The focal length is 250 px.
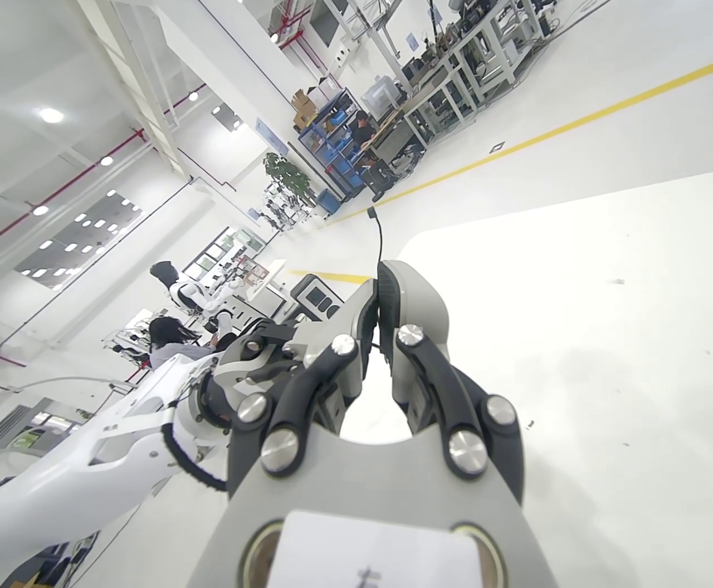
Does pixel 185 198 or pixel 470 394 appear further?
pixel 185 198

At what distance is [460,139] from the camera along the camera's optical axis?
3216 millimetres

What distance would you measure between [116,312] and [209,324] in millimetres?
4447

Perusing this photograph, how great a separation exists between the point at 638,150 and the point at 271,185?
6.118 m

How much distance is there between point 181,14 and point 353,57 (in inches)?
100.49

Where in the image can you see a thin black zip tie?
(372, 213)

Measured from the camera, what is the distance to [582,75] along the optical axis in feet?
6.948

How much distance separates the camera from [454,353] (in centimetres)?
39.9

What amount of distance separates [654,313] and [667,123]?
69.33 inches

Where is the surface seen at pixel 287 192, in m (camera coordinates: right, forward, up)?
(-2.123, 5.811, 1.927)

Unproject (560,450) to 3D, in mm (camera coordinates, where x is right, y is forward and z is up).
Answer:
(180, 246, -174)

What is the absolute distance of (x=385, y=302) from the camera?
115 millimetres

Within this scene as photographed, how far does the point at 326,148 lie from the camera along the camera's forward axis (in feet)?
14.827

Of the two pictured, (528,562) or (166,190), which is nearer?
(528,562)

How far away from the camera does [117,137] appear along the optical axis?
17.968 ft

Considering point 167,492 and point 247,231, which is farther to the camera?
point 247,231

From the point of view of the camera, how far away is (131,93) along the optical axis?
477.4 centimetres

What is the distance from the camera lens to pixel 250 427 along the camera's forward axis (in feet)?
0.209
